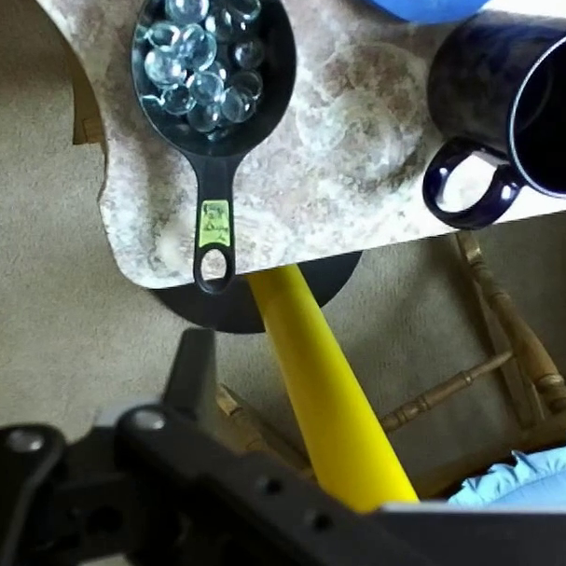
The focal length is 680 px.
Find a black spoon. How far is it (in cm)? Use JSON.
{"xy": [215, 176], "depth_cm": 35.5}
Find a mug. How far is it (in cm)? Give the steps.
Location: (478, 82)
Edge pixels: (541, 193), (549, 18)
Size in pixels = √((549 - 541)² + (193 - 18)²) = 175 px
True size ≈ 8.1 cm
Distance = focal length · true size / size in pixels = 680 · 8.1 / 175 = 31.5 cm
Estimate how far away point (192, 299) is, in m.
1.033
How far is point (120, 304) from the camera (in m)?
1.032
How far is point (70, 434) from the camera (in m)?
1.114
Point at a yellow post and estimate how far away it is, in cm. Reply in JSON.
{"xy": [320, 380], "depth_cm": 60.1}
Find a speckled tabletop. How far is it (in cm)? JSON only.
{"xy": [338, 194], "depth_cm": 41.5}
